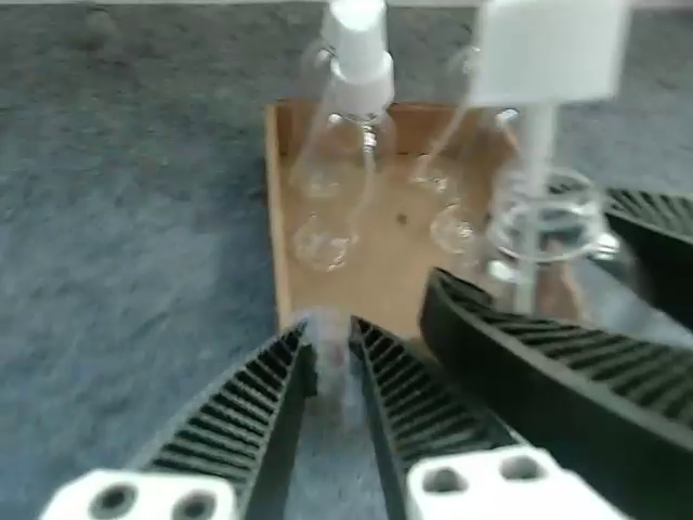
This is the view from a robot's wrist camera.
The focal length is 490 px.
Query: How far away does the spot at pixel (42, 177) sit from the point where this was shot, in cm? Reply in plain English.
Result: I'd estimate 33 cm.
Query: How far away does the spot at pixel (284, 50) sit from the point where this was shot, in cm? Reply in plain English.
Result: I'd estimate 48 cm.
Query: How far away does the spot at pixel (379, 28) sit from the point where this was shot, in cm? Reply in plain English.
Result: I'd estimate 23 cm.
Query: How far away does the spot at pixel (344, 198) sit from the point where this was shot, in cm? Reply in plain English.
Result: I'd estimate 35 cm.
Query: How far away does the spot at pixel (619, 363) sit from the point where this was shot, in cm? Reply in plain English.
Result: I'd estimate 9 cm.
